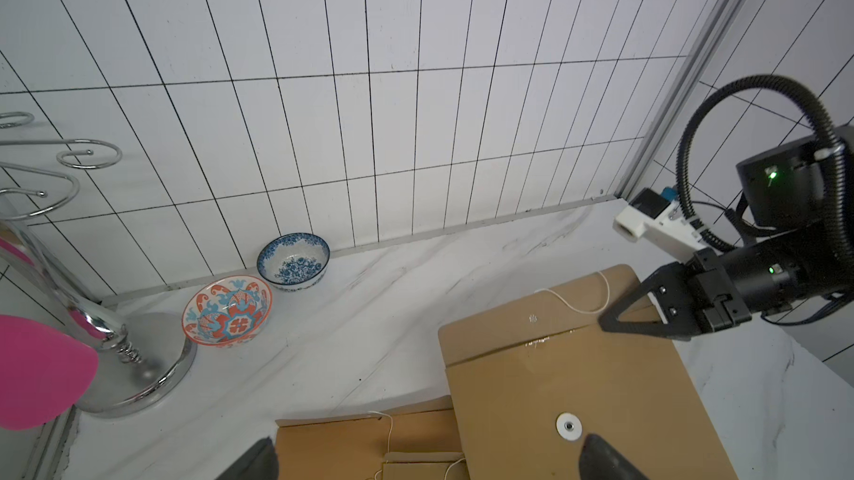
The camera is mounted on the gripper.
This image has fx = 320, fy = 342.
How far off is the small white washer @ (568, 422) from whoever took this picture?
A) 20 cm B) 31 cm

B)

For the small white washer @ (568, 422), what's the left/right correction for the gripper?
A) 15 cm right B) 15 cm left

A)

